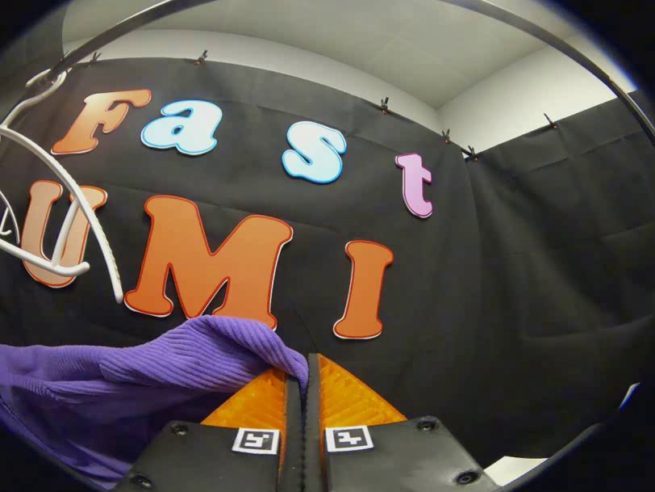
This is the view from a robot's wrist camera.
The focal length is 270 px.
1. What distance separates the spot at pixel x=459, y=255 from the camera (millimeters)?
About 961 mm from the camera.
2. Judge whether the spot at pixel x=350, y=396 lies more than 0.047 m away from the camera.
Yes.
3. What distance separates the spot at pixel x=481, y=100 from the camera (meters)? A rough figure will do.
The camera is 1.89 m from the spot at pixel x=481, y=100.
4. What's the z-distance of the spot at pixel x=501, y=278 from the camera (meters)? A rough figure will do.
Somewhere near 1.01 m.
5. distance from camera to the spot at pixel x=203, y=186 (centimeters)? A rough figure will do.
I'd estimate 58 cm.
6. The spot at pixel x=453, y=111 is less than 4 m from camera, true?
Yes.
